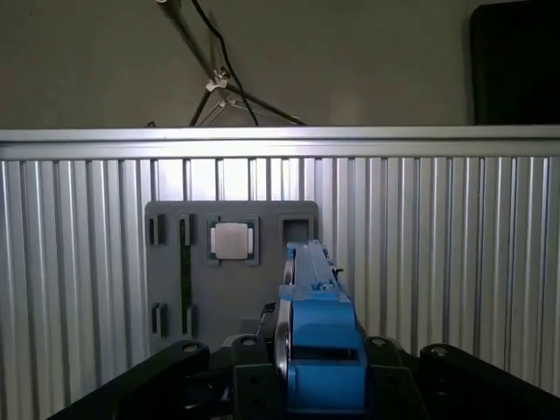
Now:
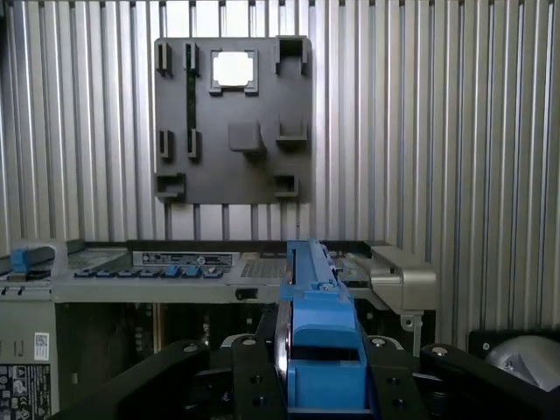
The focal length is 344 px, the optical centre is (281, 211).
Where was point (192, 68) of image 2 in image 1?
[187, 244]
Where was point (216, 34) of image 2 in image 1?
[213, 197]
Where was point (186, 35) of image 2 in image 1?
[180, 198]
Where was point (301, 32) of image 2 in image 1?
[307, 193]
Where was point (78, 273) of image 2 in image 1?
out of view
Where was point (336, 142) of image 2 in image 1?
hidden
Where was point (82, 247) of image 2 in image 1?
out of view
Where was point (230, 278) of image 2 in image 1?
out of view
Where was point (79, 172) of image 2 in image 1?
[64, 343]
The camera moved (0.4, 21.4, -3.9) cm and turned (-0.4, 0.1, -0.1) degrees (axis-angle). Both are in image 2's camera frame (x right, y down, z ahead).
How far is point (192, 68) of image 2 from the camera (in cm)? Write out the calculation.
Same point in image 1: (187, 244)
Lens distortion: small
Corrected for the turn = (187, 244) rotated by (0.4, -0.1, 0.1) degrees = (186, 241)
Disparity in y = 241 − 68 = 173 px
Pixels from centre = 241 − 211 = 30 px
Depth = (focal length × move down − pixels from centre × move ahead) ÷ disparity = (344 × 21.4 − 30 × (-3.9)) ÷ 173 = (7361.6 − (-117)) ÷ 173 = 7478.6 ÷ 173 = 43.2 cm
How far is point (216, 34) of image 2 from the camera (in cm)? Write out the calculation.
Same point in image 1: (213, 197)
Lens distortion: small
Corrected for the turn = (213, 197) rotated by (0.4, -0.1, 0.1) degrees = (212, 194)
Disparity in y = 194 − 34 = 160 px
Pixels from centre = 194 − 211 = -17 px
Depth = (focal length × move down − pixels from centre × move ahead) ÷ disparity = (344 × 21.4 − (-17) × (-3.9)) ÷ 160 = (7361.6 − 66.3) ÷ 160 = 7295.3 ÷ 160 = 45.6 cm
